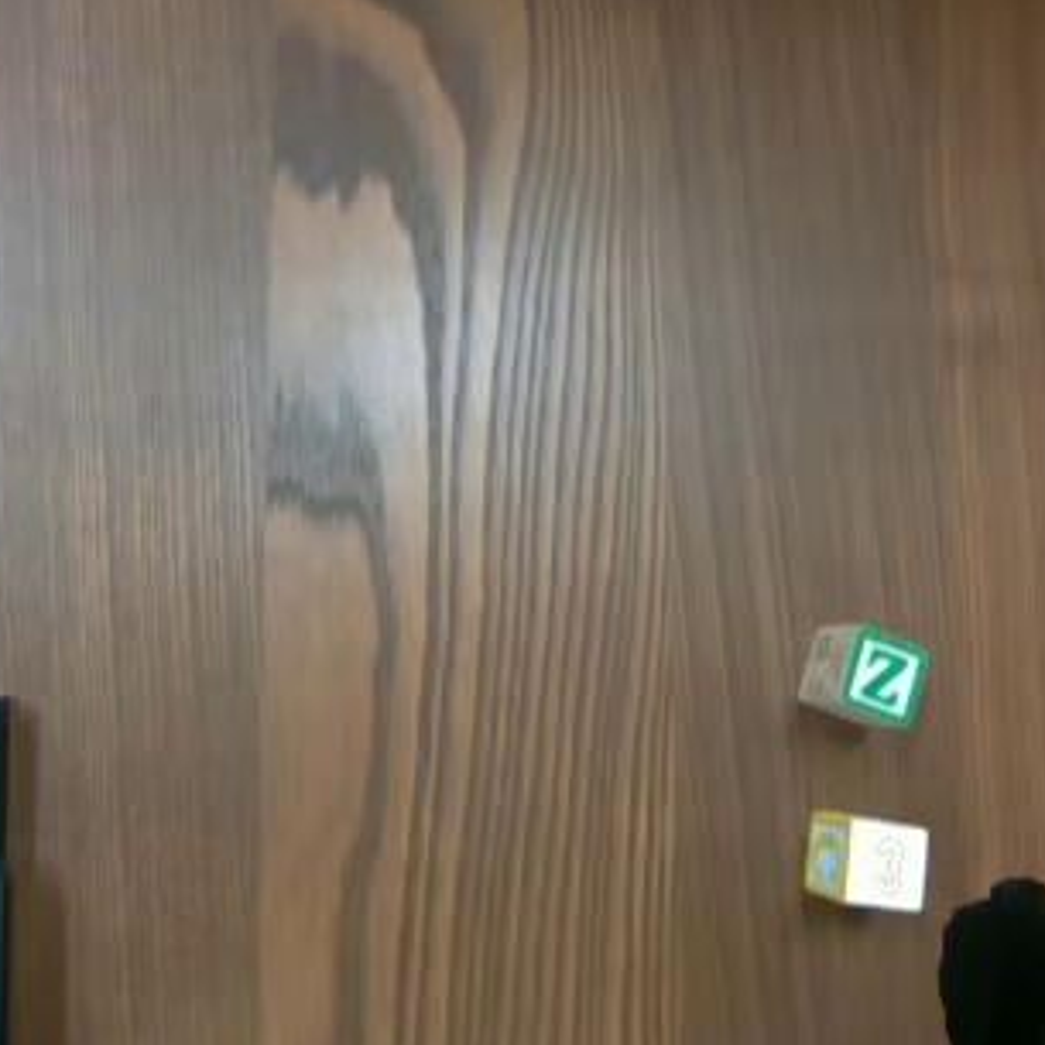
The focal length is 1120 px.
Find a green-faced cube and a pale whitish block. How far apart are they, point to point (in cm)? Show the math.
Green-faced cube: pixel (865, 676), depth ≈ 39.8 cm
Pale whitish block: pixel (865, 851), depth ≈ 39.1 cm
Difference across the image ≈ 6.1 cm
Depth difference = 39.8 − 39.1 = 0.7 cm
Straight-line distance = √(difference across the image² + depth difference²) = √(6.1² + 0.7²) = 6.1 cm
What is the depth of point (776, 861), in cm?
41.6
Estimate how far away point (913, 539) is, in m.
0.442
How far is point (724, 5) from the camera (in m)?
0.457
